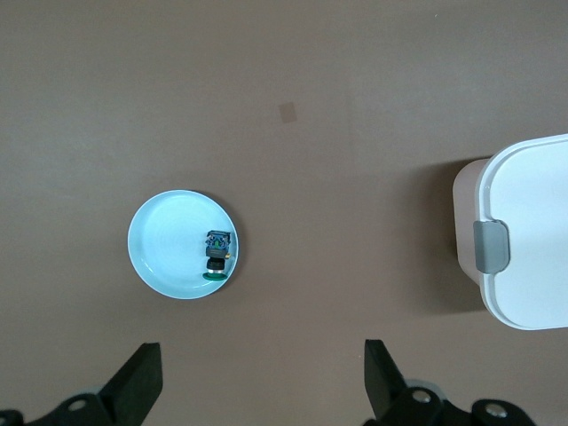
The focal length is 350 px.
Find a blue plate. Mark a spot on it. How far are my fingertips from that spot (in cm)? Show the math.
Where the fingertips would meet: at (265, 346), depth ~ 16.4 cm
Blue plate: at (170, 226), depth ~ 57.6 cm
Ahead = object depth - fingertip depth = 57.6 - 16.4 = 41.2 cm
Right of the fingertips ~ -18.4 cm
Down from the fingertips ~ -4.6 cm
Straight-line distance = sqrt(ahead**2 + right**2 + down**2) = sqrt(41.2**2 + (-18.4)**2 + (-4.6)**2) = 45.4 cm
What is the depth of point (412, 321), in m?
0.59
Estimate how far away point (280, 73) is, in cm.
53.6
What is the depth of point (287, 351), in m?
0.60
